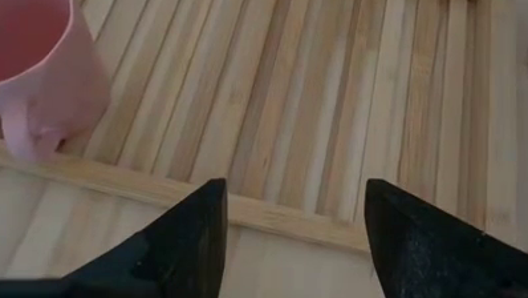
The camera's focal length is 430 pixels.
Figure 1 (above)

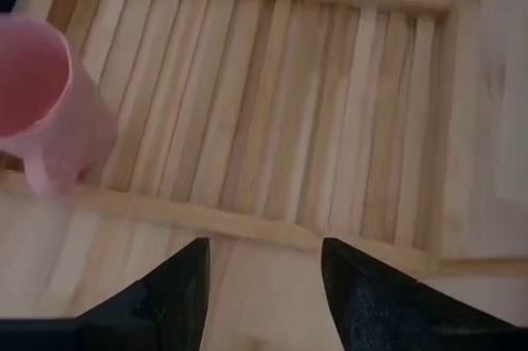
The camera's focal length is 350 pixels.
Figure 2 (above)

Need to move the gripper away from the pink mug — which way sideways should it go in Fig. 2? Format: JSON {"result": "right"}
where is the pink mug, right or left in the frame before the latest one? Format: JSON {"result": "left"}
